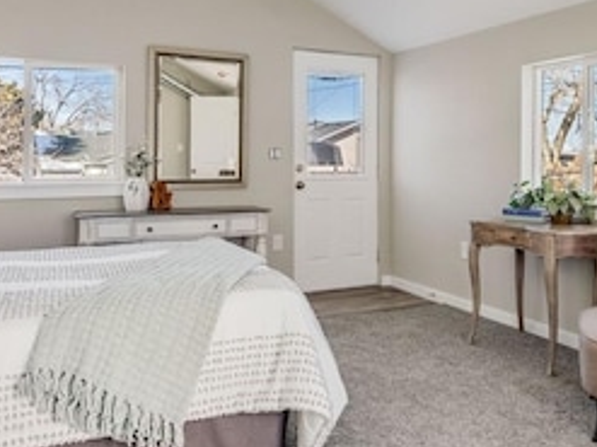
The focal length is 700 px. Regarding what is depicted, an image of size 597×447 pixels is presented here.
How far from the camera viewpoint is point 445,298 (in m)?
5.23

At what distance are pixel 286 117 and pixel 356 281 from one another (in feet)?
4.93

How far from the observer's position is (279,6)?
5408 mm

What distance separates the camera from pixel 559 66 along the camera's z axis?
13.6 ft

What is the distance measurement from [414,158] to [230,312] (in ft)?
11.4

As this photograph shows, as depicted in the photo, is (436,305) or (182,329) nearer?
(182,329)

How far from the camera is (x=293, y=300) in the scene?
98.8 inches

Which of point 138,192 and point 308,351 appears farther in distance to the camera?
point 138,192

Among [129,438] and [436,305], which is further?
[436,305]

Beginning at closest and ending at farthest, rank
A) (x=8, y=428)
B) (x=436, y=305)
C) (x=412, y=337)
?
(x=8, y=428) → (x=412, y=337) → (x=436, y=305)

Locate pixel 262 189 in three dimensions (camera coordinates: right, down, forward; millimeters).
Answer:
(-252, -282, 5496)

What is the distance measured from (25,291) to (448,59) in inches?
141

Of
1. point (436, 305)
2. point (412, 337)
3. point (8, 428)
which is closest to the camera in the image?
point (8, 428)

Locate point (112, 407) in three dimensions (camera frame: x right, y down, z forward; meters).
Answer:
(-0.54, 0.54, 2.25)

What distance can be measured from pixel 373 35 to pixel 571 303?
275cm

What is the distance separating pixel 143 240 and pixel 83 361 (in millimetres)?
2653

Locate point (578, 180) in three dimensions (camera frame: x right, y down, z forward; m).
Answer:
(1.74, -0.27, 4.10)

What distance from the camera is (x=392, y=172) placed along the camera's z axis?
590 centimetres

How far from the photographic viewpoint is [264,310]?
246 cm

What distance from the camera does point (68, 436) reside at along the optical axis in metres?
2.29

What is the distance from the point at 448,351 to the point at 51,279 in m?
2.25

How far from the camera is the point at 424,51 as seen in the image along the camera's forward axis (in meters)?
5.37

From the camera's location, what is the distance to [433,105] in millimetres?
5289
